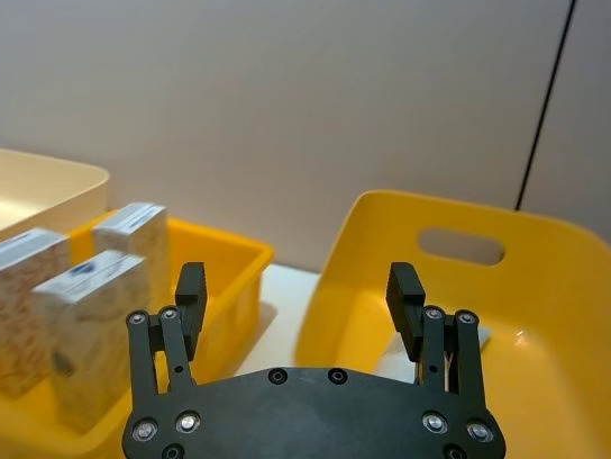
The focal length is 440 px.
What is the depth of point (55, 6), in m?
0.509
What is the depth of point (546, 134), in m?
0.392
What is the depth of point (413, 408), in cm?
10.8
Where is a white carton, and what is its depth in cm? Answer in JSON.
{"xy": [1, 273], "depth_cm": 27.5}
